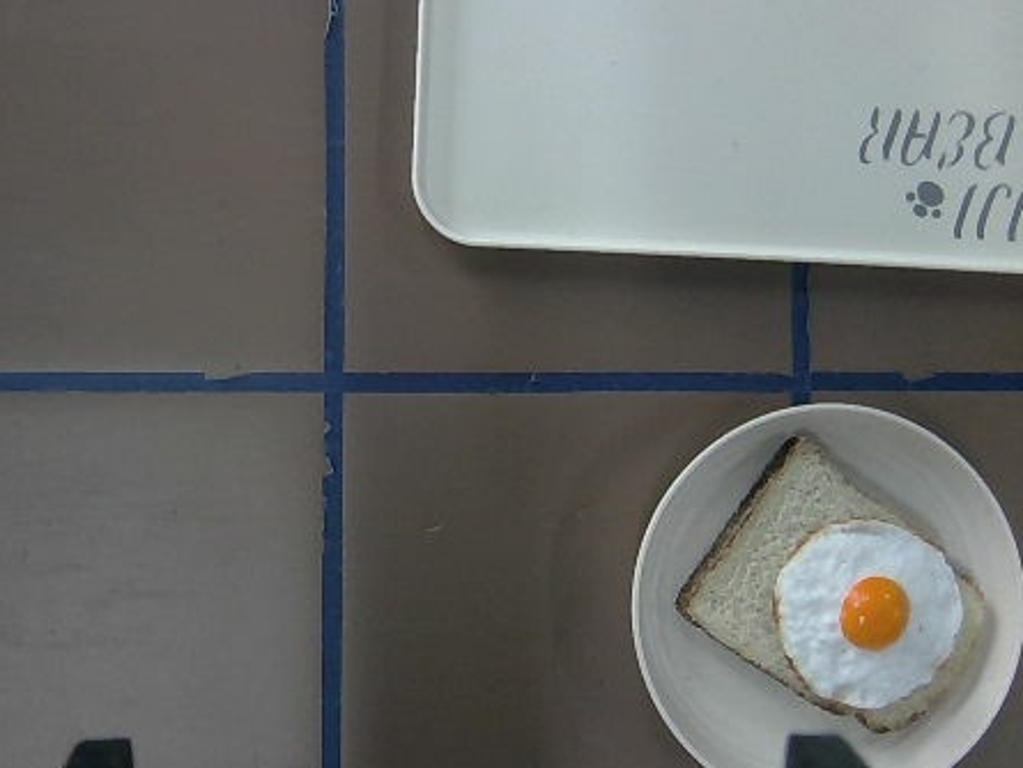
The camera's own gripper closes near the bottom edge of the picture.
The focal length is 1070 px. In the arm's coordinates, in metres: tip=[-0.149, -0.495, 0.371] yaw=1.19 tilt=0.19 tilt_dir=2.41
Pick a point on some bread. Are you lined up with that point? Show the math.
Bread: at (803, 493)
Where the gripper would land: (351, 548)
Gap right in the image ≈ 0.222 m
Gap up in the image ≈ 0.023 m
Image right, in the arm's axes = (cos(yaw), sin(yaw)) = (cos(1.19), sin(1.19)) = (0.372, 0.928)
Image up, in the arm's axes = (-sin(yaw), cos(yaw)) = (-0.928, 0.372)
Move = gap right × image right + gap up × image up = 0.222 × (0.372, 0.928) + 0.023 × (-0.928, 0.372) = (0.061, 0.215) m
Target = tip + move = (-0.149, -0.495) + (0.061, 0.215) = (-0.088, -0.280) m
Distance to move = √(0.061² + 0.215²) = 0.223 m
Lined up (within 0.02 m)? 0.223 ≥ 0.02, so no
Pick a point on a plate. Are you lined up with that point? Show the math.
Plate: at (725, 711)
Where the gripper would land: (351, 548)
Gap right in the image ≈ 0.185 m
Gap up in the image ≈ -0.084 m
Image right, in the arm's axes = (cos(yaw), sin(yaw)) = (cos(1.19), sin(1.19)) = (0.372, 0.928)
Image up, in the arm's axes = (-sin(yaw), cos(yaw)) = (-0.928, 0.372)
Move = gap right × image right + gap up × image up = 0.185 × (0.372, 0.928) + (-0.084) × (-0.928, 0.372) = (0.147, 0.140) m
Target = tip + move = (-0.149, -0.495) + (0.147, 0.140) = (-0.002, -0.355) m
Distance to move = √(0.147² + 0.140²) = 0.203 m
Lined up (within 0.02 m)? 0.203 ≥ 0.02, so no
